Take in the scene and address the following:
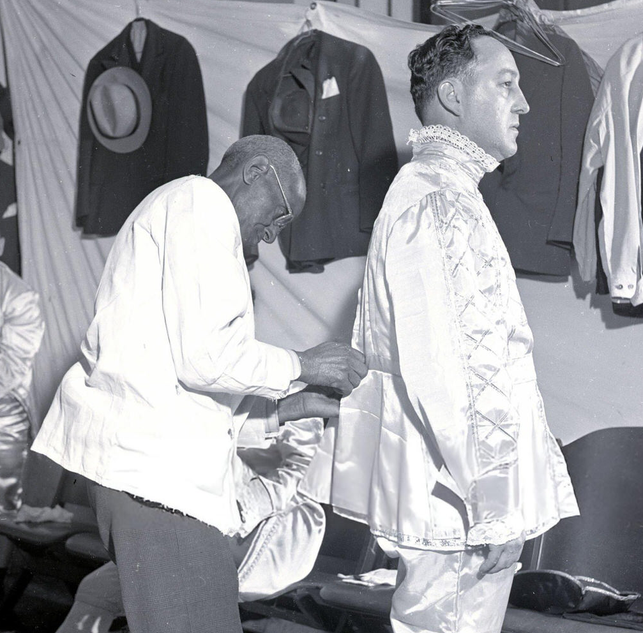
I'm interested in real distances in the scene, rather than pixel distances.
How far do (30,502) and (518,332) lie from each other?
1.83 meters

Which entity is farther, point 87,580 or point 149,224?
point 87,580

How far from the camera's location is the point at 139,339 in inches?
72.1

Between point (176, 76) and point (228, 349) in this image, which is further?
point (176, 76)

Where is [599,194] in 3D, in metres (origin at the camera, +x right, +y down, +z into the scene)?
(0.71, -0.31, 2.48)

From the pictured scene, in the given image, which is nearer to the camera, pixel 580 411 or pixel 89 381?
pixel 89 381

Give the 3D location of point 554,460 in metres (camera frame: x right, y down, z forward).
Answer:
(0.49, 0.30, 2.02)

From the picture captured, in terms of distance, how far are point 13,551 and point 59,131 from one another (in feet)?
4.39

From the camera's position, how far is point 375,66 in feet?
8.89

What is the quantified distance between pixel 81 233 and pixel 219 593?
150 cm

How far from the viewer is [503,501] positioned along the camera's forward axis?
1.80 metres

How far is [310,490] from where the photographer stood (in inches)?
86.1

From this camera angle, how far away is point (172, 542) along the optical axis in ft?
6.06

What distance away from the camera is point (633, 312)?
2.45 m

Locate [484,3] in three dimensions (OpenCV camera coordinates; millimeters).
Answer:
(424, -815, 2520)

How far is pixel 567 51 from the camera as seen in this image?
2.47 metres

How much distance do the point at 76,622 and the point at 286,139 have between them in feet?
4.83

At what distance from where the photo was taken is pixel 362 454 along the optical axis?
209cm

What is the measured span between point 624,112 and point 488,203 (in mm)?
401

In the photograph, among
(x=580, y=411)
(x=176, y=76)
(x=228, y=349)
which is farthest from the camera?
(x=176, y=76)

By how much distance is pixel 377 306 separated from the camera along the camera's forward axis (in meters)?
2.01

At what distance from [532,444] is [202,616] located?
2.40ft

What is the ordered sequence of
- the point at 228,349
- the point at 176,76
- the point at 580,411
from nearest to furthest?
the point at 228,349 → the point at 580,411 → the point at 176,76
